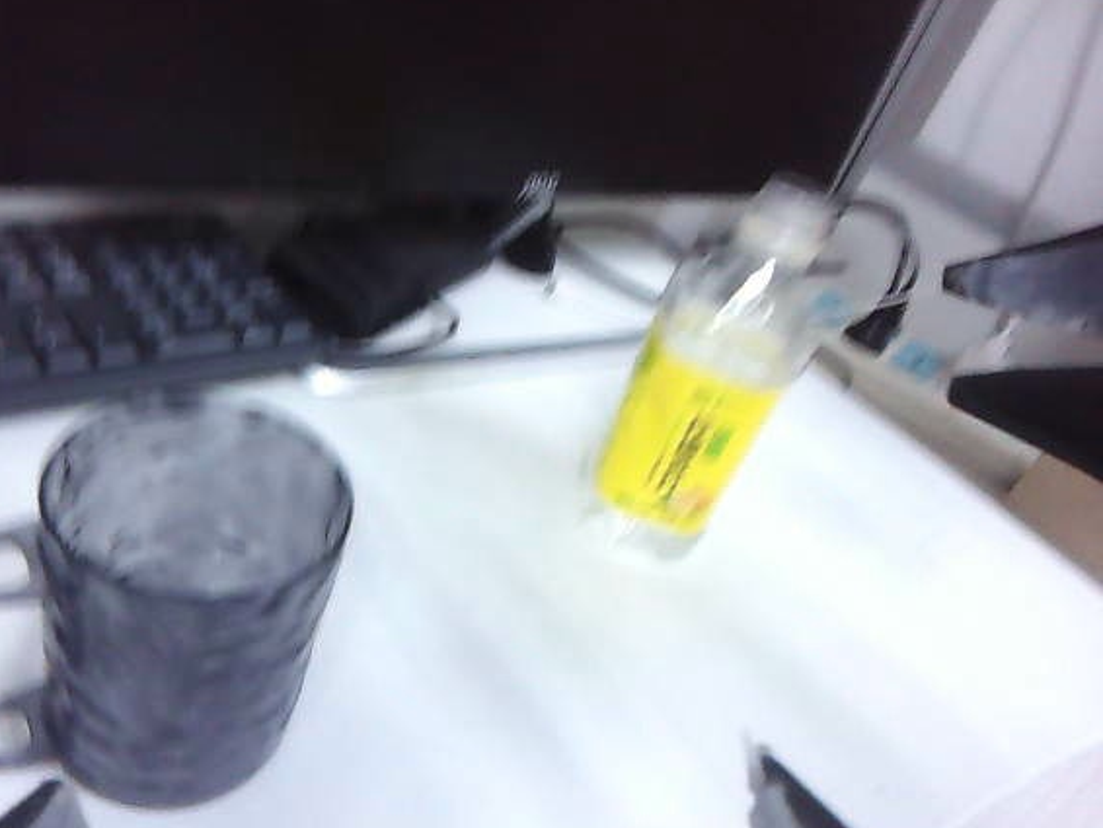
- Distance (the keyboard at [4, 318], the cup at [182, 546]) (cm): 19
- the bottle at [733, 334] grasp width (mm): 55
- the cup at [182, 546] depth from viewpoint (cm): 23
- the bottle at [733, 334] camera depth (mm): 331
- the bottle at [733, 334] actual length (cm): 17
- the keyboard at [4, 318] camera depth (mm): 361
